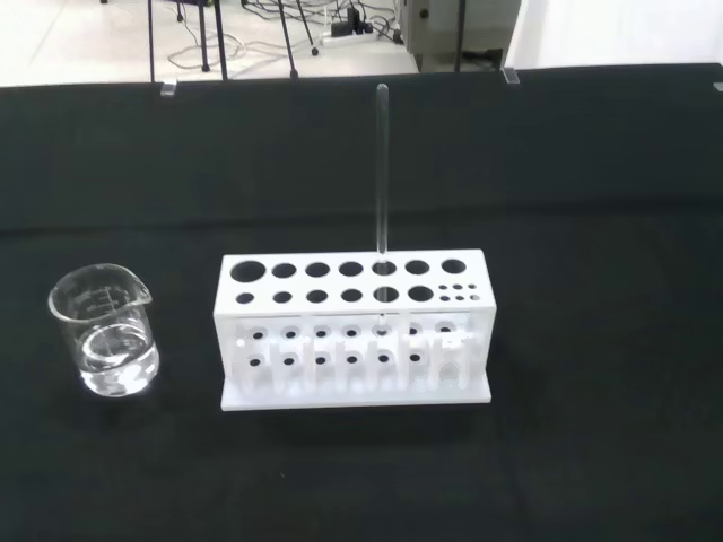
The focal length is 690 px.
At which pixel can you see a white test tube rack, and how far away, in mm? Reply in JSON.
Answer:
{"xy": [354, 329], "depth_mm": 584}

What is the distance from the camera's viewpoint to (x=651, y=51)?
53.63 inches

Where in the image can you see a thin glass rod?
(382, 169)

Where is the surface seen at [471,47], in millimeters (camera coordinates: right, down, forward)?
(396, -835, 2578)

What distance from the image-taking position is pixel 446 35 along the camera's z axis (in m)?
2.507

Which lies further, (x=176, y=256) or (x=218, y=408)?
(x=176, y=256)

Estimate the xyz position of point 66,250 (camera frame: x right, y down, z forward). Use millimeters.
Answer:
(-318, -24, 740)

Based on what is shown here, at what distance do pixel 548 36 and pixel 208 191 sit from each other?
3.920 ft

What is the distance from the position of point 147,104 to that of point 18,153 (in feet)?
0.594

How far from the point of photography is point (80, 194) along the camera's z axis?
811mm

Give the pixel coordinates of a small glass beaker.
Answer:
(103, 331)

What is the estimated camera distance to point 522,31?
1.822m

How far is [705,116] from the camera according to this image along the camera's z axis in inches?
37.30

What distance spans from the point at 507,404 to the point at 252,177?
423 mm

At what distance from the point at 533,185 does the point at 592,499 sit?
40.9 cm

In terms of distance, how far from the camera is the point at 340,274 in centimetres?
58.4

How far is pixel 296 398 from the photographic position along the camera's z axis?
0.594m

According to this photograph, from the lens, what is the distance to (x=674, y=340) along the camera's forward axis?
652 millimetres

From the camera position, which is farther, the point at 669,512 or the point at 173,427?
the point at 173,427
